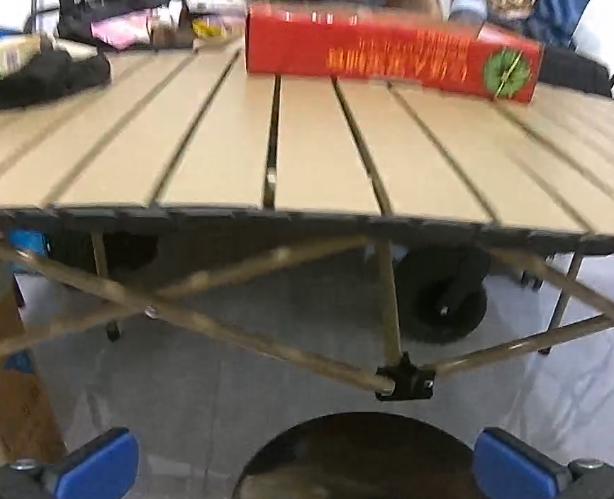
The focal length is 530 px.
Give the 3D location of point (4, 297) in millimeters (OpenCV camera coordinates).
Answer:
(-334, 46, 516)

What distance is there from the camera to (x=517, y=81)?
21.89 inches

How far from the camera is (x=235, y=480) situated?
676mm

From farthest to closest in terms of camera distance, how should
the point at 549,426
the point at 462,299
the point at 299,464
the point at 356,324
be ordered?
the point at 356,324 → the point at 462,299 → the point at 549,426 → the point at 299,464

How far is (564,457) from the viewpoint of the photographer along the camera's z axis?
72.9cm

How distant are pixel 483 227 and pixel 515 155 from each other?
157 millimetres

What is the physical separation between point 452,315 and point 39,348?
761mm

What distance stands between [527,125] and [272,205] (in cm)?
33.5

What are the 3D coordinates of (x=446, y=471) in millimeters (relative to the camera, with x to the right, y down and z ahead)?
(123, 193, 425)

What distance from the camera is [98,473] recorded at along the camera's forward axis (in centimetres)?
10.8

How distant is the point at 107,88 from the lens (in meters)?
0.51

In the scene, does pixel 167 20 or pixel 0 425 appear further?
pixel 167 20

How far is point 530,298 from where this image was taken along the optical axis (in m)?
1.13

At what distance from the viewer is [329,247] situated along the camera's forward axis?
368 mm

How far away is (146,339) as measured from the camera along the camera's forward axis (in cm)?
93.0

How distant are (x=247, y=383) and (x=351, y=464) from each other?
413 millimetres

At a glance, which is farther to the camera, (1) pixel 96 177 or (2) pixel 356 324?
(2) pixel 356 324

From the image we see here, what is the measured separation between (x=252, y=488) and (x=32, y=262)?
0.802ft

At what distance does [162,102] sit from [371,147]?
0.677 feet

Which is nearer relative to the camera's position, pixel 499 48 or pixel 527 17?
pixel 499 48

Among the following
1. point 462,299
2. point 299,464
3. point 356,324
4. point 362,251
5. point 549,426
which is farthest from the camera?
point 362,251

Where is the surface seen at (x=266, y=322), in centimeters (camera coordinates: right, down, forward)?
(-7.7, 13.8, 99.7)

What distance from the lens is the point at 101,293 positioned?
36.4 centimetres
